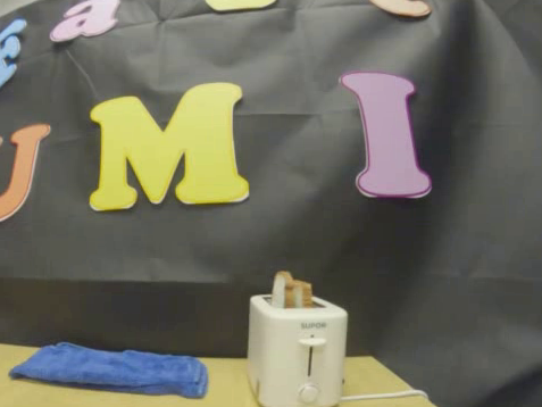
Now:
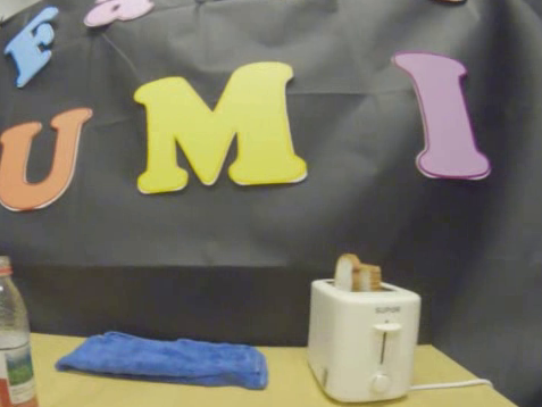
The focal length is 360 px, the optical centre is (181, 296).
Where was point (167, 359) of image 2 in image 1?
[112, 370]
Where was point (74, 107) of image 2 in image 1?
[34, 123]
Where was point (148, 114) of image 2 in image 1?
[102, 132]
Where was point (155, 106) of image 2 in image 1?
[109, 125]
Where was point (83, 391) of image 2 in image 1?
[33, 398]
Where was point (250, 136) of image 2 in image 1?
[197, 156]
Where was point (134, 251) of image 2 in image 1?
[84, 266]
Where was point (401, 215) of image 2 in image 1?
[339, 233]
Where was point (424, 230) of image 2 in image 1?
[362, 247]
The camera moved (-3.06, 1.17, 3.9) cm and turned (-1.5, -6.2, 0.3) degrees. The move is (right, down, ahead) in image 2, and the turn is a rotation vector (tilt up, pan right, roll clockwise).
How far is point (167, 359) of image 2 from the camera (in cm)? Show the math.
In image 1: (112, 370)
Lens distortion: too large to triangulate
Depth by eye ≈ 59.4 cm
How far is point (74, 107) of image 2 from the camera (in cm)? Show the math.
In image 1: (34, 123)
Lens distortion: too large to triangulate
Depth by eye ≈ 78.2 cm
